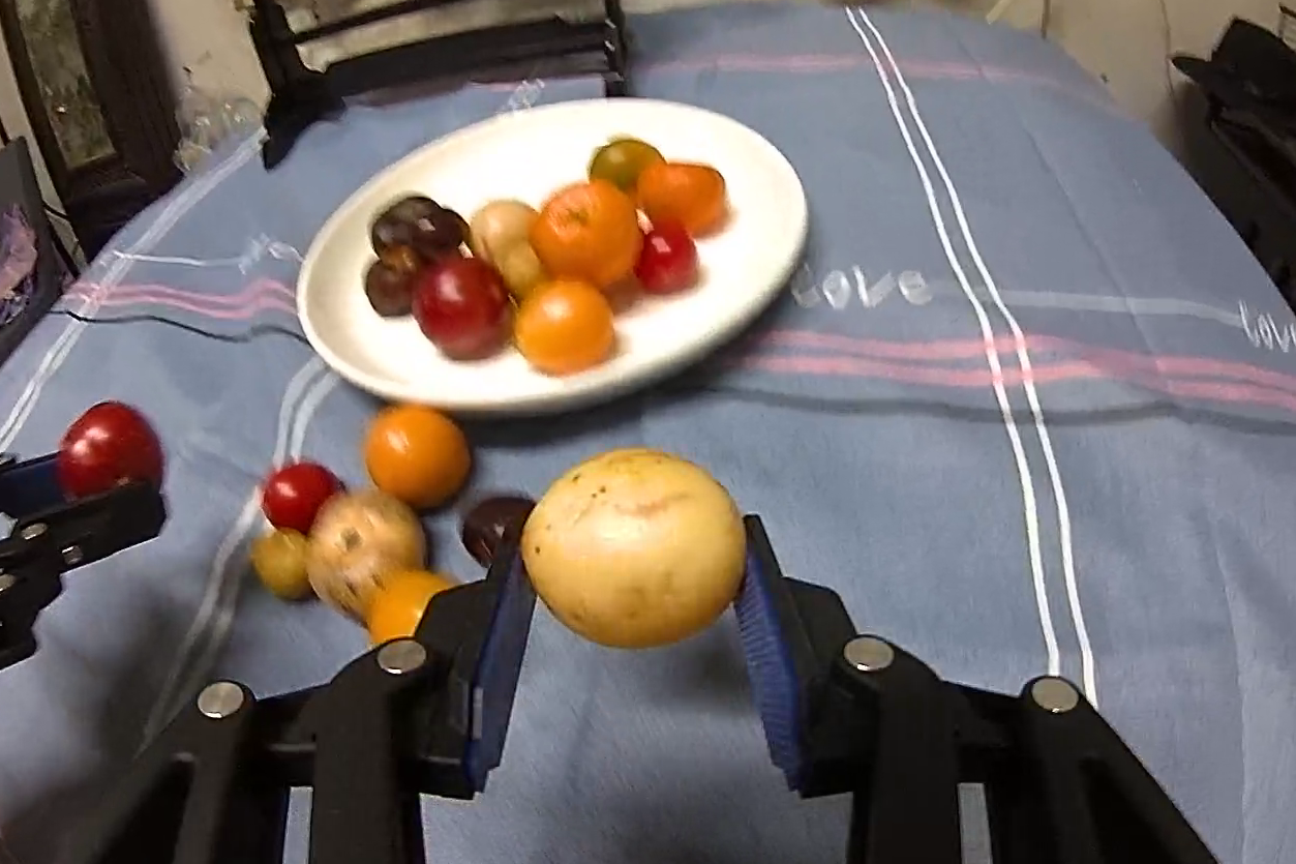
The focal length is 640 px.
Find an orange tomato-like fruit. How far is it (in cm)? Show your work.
Position in the image: (563, 327)
Edge pixels: (515, 342), (610, 310)
Size in the image = sqrt((610 - 515)^2 + (342 - 310)^2) = 100 px
Real size ≈ 4.0 cm
Distance = focal length * real size / size in the image = 640 * 4.0 / 100 = 25.6 cm
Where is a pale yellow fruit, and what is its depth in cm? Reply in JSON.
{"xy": [632, 550], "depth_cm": 9.7}
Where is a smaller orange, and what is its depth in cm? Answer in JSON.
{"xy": [401, 597], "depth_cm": 16.4}
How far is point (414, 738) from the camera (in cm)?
6.5
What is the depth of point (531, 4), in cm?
105.7
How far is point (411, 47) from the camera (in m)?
0.513
